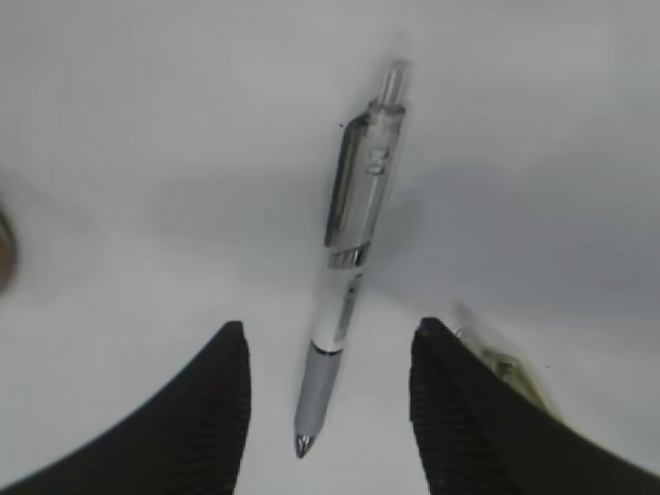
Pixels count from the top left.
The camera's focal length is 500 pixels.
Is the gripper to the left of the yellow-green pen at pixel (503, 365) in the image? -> Yes
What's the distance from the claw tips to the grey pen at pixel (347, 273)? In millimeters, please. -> That's about 38 millimeters.
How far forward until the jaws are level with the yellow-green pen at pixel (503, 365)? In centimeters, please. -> Approx. 3.1 centimeters.
